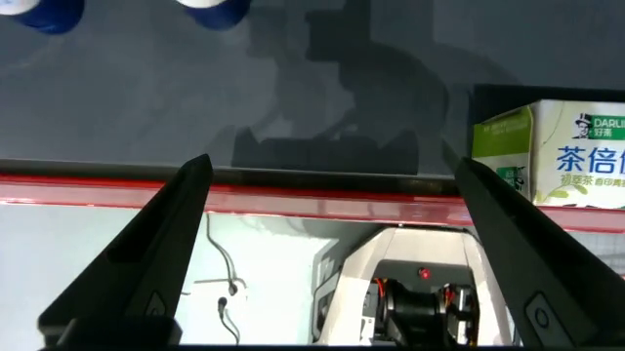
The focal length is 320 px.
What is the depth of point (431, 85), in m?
0.178
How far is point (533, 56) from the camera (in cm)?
17.4
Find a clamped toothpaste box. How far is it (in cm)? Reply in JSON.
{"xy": [550, 144], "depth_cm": 12.7}
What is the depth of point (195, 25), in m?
0.189
